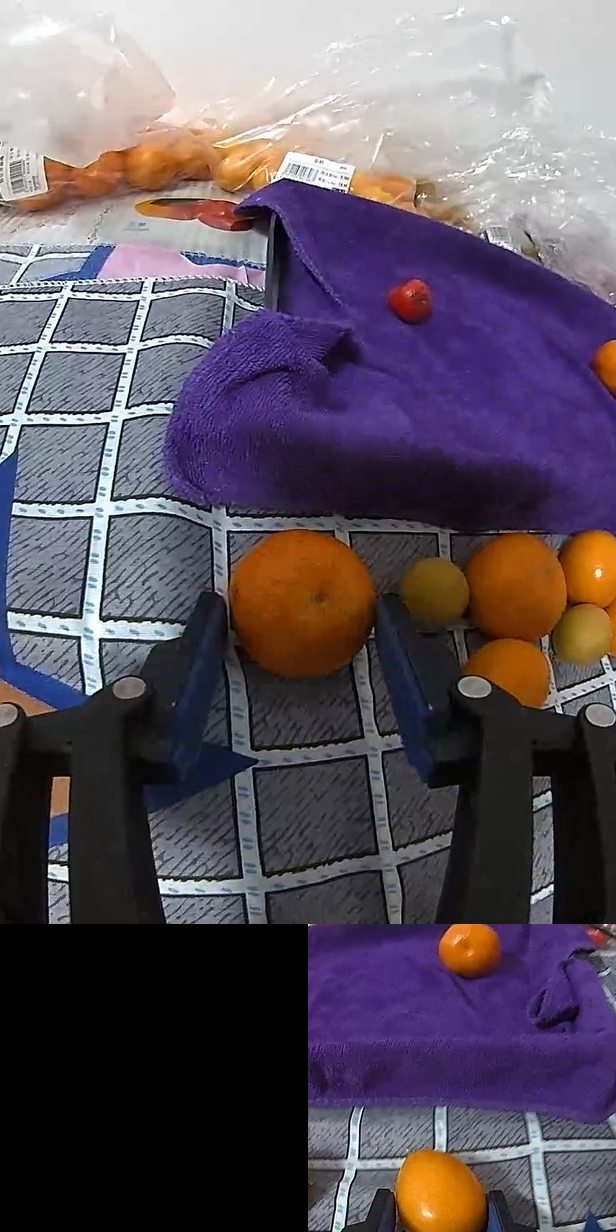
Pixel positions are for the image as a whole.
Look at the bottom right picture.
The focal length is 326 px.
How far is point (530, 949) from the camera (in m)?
0.226
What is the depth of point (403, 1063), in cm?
14.1
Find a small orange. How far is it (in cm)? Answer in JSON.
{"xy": [469, 948], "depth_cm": 19.6}
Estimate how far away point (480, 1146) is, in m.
0.140
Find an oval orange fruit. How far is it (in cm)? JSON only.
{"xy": [441, 1201], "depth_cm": 10.1}
